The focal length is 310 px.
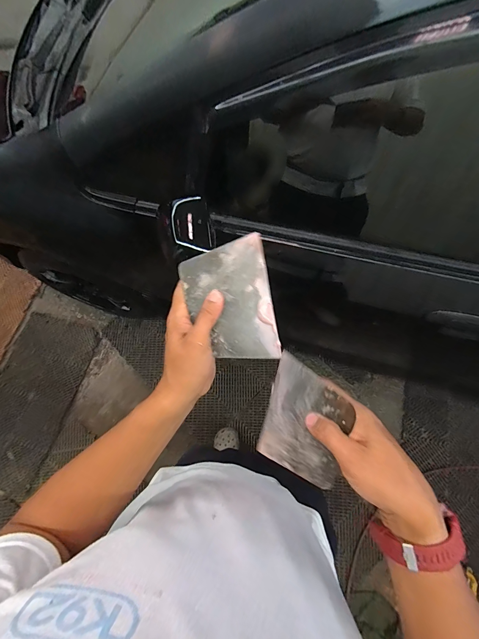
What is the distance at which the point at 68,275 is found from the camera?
131.4cm

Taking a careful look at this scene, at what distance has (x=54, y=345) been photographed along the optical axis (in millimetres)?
1592

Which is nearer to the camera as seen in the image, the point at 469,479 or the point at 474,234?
the point at 469,479

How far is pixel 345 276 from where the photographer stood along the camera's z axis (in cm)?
142.2

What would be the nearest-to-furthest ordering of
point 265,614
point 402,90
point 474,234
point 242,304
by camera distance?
point 265,614 < point 242,304 < point 402,90 < point 474,234

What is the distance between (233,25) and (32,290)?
1.671 metres

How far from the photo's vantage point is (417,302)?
1330 mm

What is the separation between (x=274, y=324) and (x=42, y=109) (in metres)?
0.858

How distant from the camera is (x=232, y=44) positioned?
461 millimetres

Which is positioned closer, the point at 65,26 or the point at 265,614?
the point at 265,614

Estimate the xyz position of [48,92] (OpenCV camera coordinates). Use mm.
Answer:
(-491, -582, 785)

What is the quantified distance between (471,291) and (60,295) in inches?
78.51

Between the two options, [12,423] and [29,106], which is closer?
[29,106]

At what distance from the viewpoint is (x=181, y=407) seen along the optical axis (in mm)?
353

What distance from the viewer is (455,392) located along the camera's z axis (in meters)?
1.420

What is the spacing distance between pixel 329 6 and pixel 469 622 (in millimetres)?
676

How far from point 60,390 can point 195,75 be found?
1.512 metres

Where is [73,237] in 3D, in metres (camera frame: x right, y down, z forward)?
(-0.637, -0.316, 1.173)

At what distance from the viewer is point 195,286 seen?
1.196 feet

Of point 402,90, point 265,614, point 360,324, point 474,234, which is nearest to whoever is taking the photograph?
point 265,614

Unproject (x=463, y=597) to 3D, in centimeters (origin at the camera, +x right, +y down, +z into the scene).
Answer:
(19.0, 23.6, 26.0)

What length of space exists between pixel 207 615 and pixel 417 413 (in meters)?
1.535

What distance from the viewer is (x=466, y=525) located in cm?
126.1
